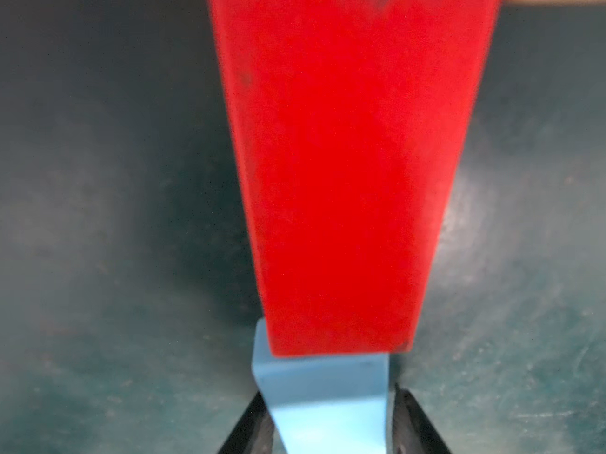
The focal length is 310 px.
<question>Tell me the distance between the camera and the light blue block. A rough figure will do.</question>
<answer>about 8 cm</answer>
